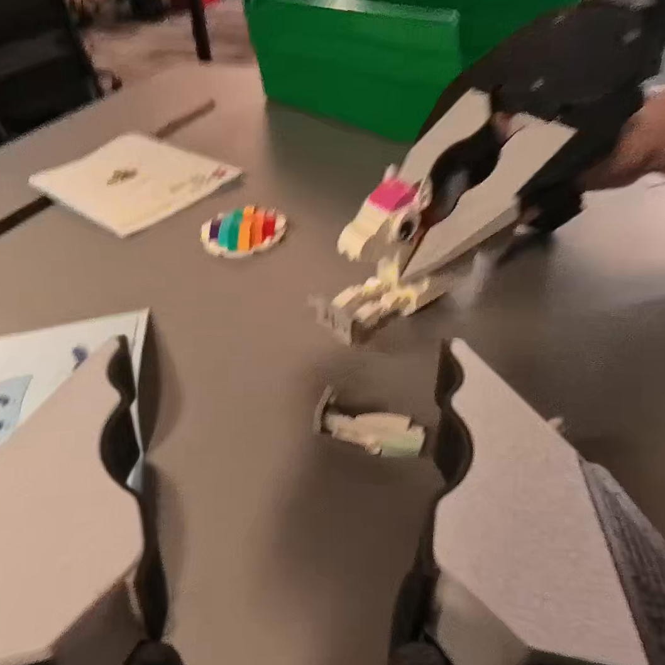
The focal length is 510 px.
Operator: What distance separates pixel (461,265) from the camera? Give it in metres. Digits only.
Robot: 0.305
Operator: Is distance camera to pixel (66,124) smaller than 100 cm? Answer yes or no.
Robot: yes
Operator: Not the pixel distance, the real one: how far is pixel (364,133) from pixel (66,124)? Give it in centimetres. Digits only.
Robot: 35.5
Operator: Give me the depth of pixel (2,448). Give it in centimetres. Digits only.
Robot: 8.5
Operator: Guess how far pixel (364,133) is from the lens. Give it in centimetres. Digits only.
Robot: 52.2
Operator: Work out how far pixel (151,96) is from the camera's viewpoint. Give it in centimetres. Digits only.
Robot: 64.9
